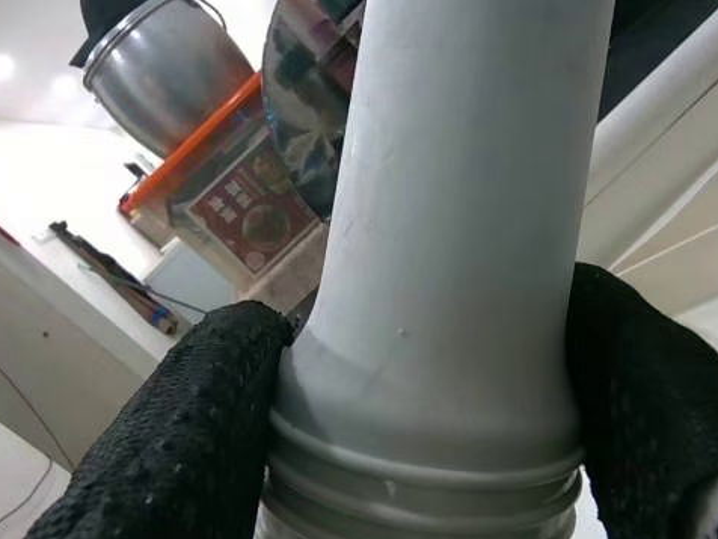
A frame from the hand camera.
1. Compare point (527, 429) with point (605, 162): which one is closer to the camera?
point (527, 429)
2. How far back from the lens is point (279, 446) in cm? Number only.
8.1
3. How far does point (513, 529) lie from the point of view of this shot in cm? Number only.
7.6
4. Could you work out the distance between point (605, 162) and point (186, 210) in cm? Number only.
89.5
5. Has point (447, 343) got more than 3.2 centimetres of space between it and the camera? (yes/no)
Yes.
6. Point (186, 210) is how far from the camera in cm? Number only.
110.8
